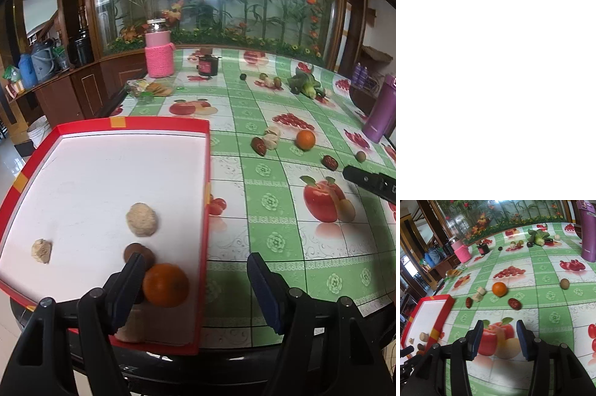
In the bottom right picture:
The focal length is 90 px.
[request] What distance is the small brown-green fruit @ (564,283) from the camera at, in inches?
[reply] About 5.8 inches
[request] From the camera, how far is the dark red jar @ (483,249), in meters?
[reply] About 0.449 meters
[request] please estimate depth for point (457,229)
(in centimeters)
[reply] About 107.6 centimeters
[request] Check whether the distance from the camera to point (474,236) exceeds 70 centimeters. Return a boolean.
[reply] True
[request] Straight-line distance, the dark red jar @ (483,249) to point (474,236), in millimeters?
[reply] About 1000 millimeters
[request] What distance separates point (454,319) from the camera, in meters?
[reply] About 0.220 meters
